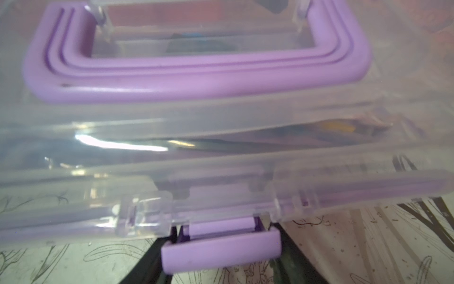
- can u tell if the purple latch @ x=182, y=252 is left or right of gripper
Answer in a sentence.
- Pretty sure it's left.
